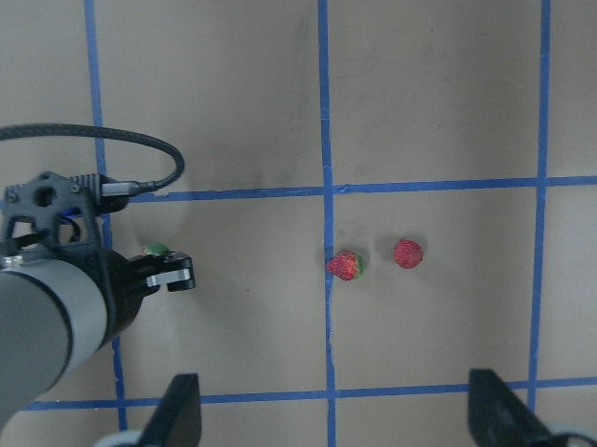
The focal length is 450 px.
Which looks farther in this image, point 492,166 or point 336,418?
point 336,418

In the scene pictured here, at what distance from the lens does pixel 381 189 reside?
485 millimetres

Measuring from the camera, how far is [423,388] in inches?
20.41

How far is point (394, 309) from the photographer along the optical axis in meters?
0.504

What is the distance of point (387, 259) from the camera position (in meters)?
0.496

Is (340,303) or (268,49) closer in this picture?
(268,49)

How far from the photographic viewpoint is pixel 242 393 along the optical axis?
515 millimetres

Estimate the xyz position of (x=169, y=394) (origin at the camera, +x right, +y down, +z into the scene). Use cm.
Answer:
(-3.8, 5.0, 13.0)

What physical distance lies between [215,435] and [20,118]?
0.413 m

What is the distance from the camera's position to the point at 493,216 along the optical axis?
49.1 centimetres

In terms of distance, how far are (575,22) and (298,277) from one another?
1.306 feet

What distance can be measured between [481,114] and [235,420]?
0.442m

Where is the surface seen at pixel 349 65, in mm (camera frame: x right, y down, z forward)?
(53, -166, 465)

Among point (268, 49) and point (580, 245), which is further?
point (580, 245)

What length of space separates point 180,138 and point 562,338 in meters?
0.486

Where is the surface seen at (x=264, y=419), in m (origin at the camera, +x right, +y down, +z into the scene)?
(-0.039, 0.230, 0.520)

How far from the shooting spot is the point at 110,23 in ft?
1.490

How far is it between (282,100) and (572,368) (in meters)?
0.454

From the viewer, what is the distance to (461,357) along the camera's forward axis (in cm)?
51.4

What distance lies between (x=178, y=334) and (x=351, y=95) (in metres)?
0.325

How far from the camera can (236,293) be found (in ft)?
1.633
